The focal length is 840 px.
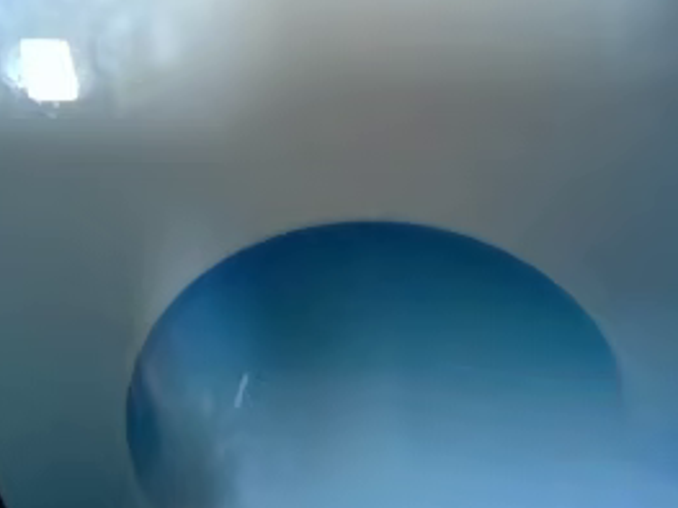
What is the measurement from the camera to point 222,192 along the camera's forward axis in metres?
0.066

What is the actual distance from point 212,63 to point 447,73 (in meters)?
0.017

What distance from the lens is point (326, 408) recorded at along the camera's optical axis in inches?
2.89

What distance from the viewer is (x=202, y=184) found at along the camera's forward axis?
0.066m

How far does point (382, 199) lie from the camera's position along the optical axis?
65mm

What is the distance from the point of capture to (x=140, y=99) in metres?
0.063

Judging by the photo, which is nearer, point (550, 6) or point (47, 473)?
point (550, 6)

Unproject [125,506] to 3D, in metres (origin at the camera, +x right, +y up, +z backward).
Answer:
(-0.020, -0.024, -0.080)

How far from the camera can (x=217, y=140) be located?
6.4 cm

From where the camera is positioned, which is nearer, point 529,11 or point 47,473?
point 529,11

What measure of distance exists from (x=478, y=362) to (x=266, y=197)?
22 mm

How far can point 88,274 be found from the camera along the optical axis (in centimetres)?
7.0

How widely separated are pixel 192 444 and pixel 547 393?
0.032 m

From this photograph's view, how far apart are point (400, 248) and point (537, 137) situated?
13 mm

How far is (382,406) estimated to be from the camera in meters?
0.073

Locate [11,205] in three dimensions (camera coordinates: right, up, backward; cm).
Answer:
(-2.5, 0.4, -6.8)

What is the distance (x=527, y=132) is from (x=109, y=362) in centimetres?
4.0

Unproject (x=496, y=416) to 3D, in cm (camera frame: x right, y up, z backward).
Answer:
(1.4, -1.4, -7.3)

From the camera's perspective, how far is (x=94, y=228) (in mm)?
68
